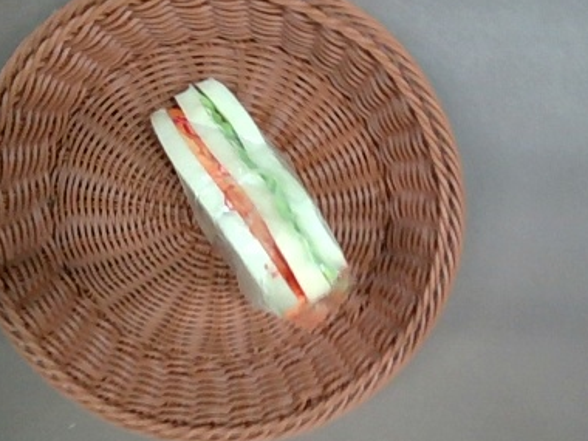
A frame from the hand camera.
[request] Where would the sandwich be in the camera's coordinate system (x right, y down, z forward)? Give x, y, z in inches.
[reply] (-0.8, -0.4, 12.1)
